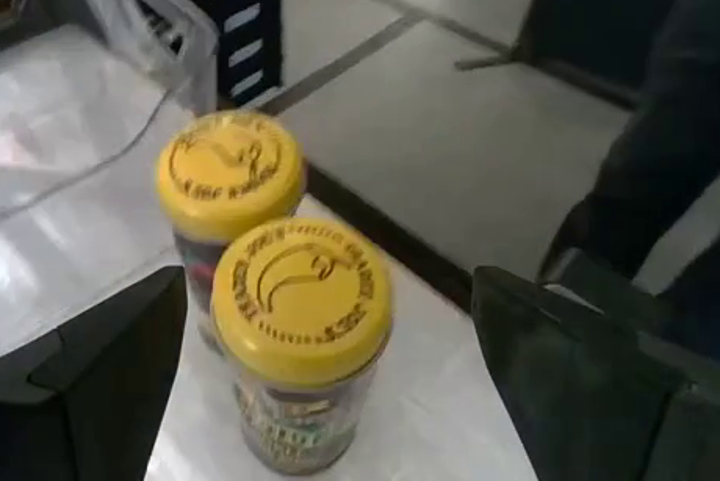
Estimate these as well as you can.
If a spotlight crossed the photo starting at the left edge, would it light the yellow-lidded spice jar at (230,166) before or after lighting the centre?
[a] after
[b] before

b

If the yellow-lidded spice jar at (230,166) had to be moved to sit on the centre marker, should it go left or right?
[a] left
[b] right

b

